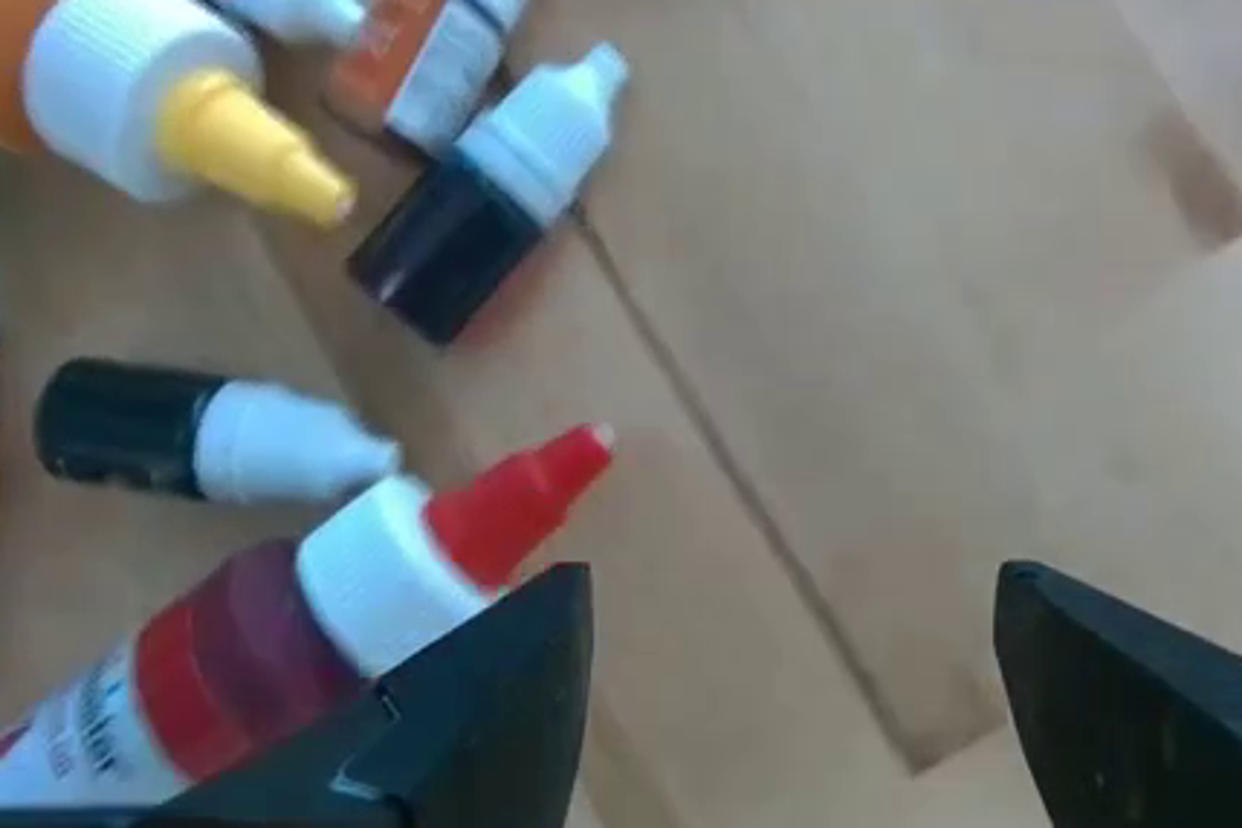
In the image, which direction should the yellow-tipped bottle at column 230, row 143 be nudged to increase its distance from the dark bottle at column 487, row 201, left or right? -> Left
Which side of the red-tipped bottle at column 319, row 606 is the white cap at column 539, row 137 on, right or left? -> Right
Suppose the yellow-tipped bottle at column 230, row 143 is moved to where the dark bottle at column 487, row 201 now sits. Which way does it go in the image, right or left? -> Right
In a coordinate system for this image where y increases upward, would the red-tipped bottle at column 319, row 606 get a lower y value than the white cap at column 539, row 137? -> Yes
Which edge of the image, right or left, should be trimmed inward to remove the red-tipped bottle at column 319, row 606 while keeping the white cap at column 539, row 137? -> Left
